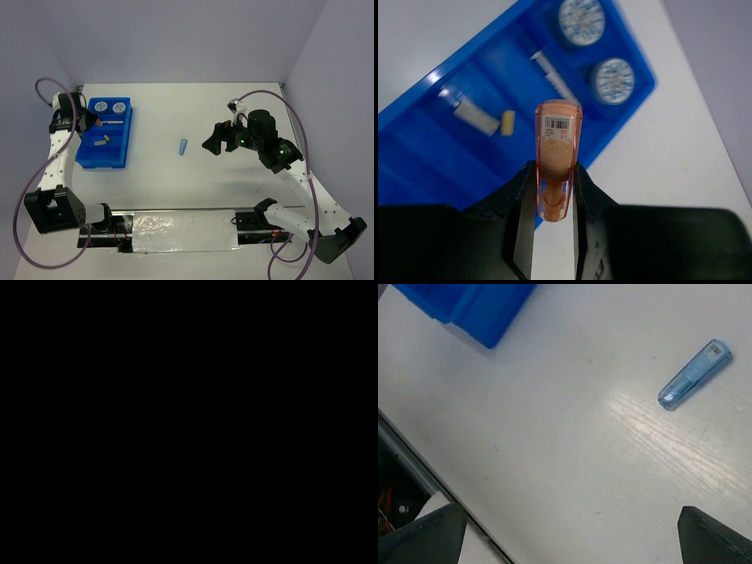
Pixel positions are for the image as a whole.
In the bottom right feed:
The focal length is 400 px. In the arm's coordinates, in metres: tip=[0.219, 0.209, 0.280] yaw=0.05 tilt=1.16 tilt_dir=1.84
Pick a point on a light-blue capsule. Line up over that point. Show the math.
Light-blue capsule: at (694, 375)
Where the gripper would land: (699, 542)
Error right in the image ≈ 0.008 m
Error up in the image ≈ 0.162 m
Image right, in the arm's axes = (cos(yaw), sin(yaw)) = (cos(0.05), sin(0.05)) = (0.999, 0.050)
Image up, in the arm's axes = (-sin(yaw), cos(yaw)) = (-0.050, 0.999)
Move = error right · image right + error up · image up = 0.008 · (0.999, 0.050) + 0.162 · (-0.050, 0.999) = (0.000, 0.162) m
Goal = tip + move = (0.219, 0.209) + (0.000, 0.162) = (0.219, 0.371) m
Distance to move = √(0.000² + 0.162²) = 0.162 m
Lined up to begin with (within 0.02 m)? 0.162 ≥ 0.02, so no
